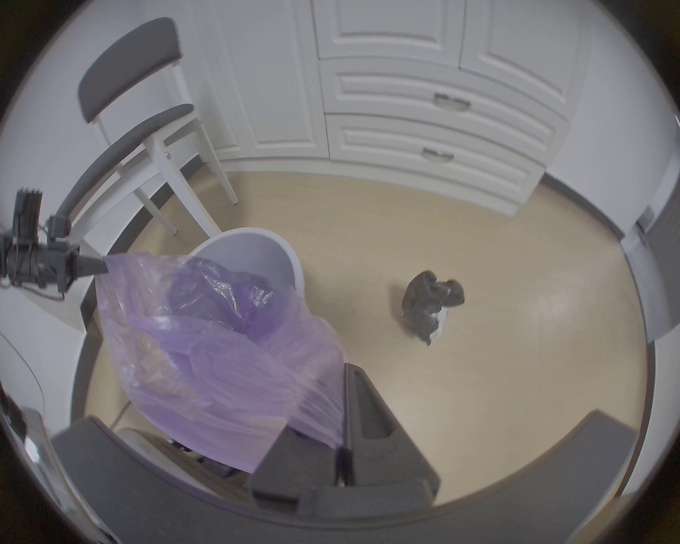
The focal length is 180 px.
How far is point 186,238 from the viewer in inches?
24.45

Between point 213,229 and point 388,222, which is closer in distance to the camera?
point 213,229

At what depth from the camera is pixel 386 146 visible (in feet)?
1.826

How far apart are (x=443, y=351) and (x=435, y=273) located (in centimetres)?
20.9

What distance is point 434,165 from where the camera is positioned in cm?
55.5

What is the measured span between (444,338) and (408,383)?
13.7cm

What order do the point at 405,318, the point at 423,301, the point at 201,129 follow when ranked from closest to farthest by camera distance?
the point at 423,301
the point at 405,318
the point at 201,129

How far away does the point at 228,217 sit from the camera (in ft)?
2.143

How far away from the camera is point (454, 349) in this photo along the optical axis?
1.216 feet

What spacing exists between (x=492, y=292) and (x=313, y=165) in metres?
0.813

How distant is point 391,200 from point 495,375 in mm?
629

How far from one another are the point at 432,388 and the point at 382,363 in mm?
127

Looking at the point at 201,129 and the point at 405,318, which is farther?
the point at 201,129

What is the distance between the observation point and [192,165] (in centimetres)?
90.1

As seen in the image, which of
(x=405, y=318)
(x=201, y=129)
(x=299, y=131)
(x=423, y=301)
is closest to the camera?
(x=423, y=301)

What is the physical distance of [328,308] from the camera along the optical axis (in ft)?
1.461

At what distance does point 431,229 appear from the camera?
0.557 m

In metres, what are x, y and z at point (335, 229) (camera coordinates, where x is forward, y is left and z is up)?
(0.578, 0.015, 0.138)

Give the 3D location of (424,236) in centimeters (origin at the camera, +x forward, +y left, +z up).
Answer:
(54.5, -26.6, 11.4)

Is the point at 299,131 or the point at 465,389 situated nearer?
the point at 465,389

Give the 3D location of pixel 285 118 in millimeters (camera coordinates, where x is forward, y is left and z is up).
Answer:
(548, 204, 577)

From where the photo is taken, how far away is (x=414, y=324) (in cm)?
32.9

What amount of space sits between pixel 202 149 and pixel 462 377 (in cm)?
140.1
